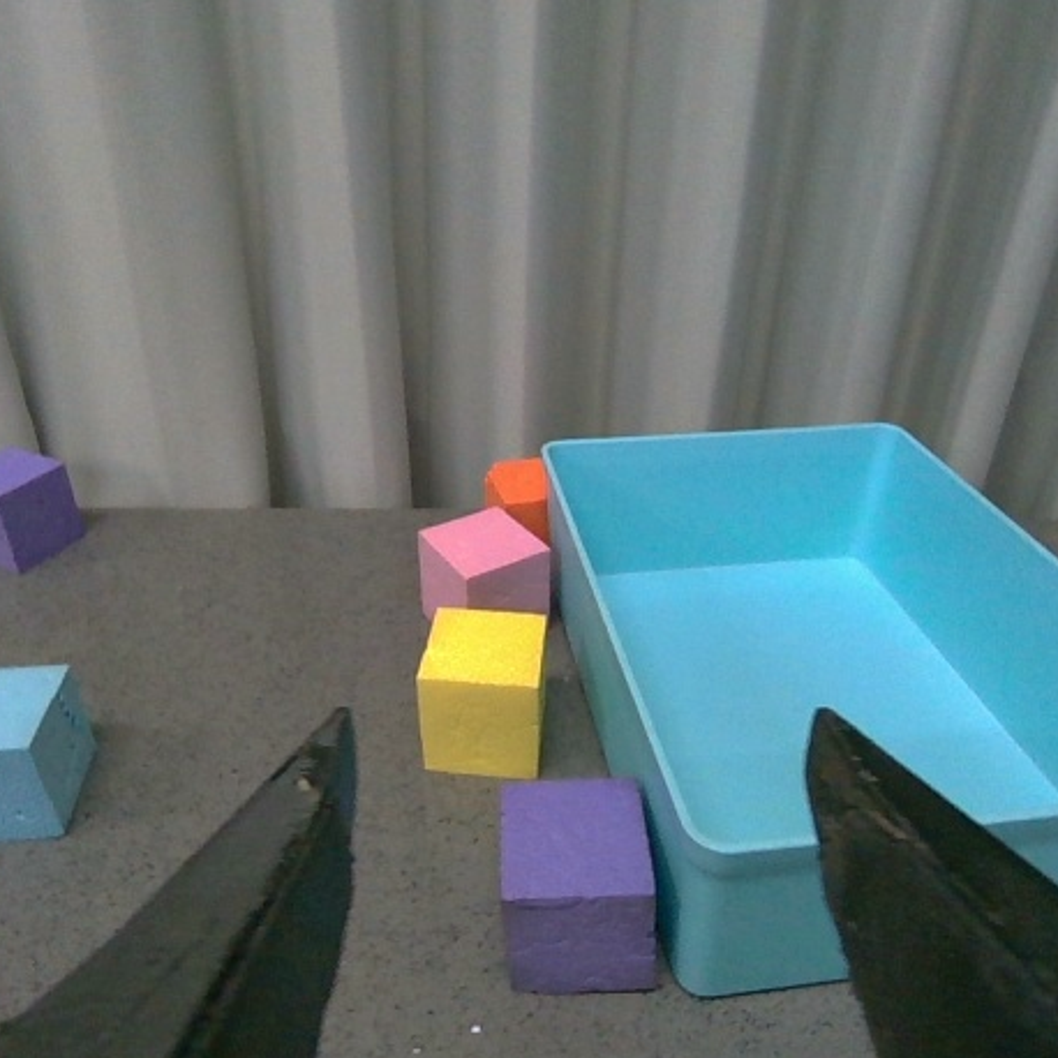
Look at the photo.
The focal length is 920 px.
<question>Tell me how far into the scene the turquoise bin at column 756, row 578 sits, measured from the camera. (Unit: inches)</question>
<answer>roughly 24.6 inches</answer>
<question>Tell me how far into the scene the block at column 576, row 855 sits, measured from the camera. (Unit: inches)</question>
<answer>roughly 14.0 inches</answer>
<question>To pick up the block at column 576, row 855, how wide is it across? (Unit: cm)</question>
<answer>roughly 5.7 centimetres</answer>
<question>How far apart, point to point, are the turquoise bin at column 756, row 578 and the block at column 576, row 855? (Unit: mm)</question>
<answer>roughly 321 millimetres</answer>
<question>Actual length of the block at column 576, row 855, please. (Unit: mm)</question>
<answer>roughly 81 millimetres</answer>
